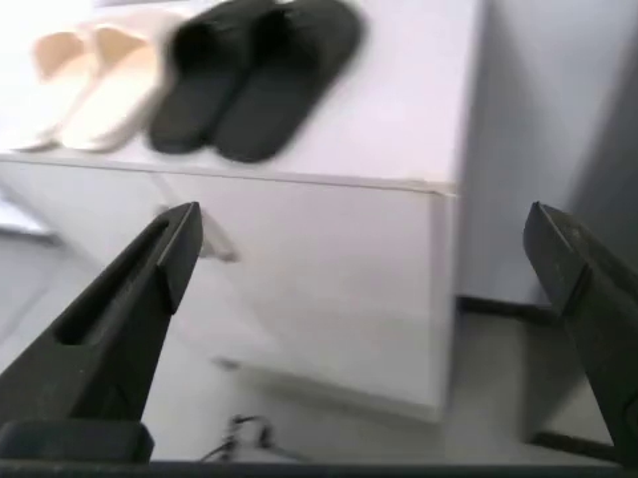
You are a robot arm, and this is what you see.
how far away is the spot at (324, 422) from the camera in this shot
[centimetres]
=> 106.2 cm
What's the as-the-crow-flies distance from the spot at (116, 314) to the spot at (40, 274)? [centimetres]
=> 154.4 cm
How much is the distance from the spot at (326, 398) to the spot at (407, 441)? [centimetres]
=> 21.6 cm
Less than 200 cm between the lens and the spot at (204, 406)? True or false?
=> true
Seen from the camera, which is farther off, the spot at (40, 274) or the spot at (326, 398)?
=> the spot at (40, 274)
